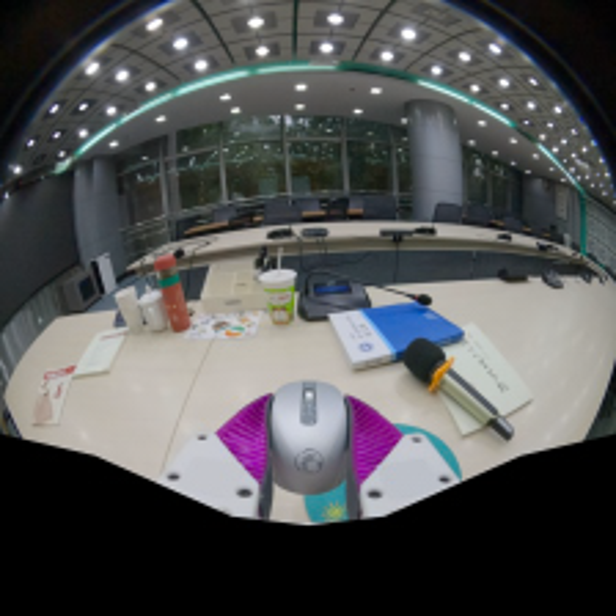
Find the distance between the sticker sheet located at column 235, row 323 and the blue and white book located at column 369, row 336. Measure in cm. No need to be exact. Roughly 38 cm
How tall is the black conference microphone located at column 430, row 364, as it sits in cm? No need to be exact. Roughly 7 cm
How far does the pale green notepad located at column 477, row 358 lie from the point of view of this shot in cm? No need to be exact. Roughly 43 cm
